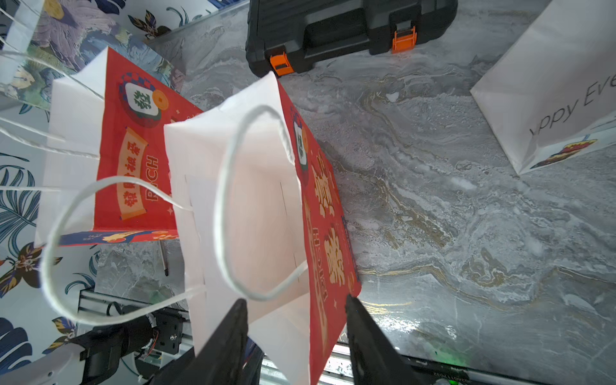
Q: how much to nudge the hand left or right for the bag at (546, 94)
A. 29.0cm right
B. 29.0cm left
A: A. 29.0cm right
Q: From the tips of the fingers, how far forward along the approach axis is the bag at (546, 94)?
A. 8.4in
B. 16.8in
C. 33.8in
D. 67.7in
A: A. 8.4in
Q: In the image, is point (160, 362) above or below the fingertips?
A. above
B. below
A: B. below
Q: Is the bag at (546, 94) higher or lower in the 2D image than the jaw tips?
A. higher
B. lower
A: A. higher
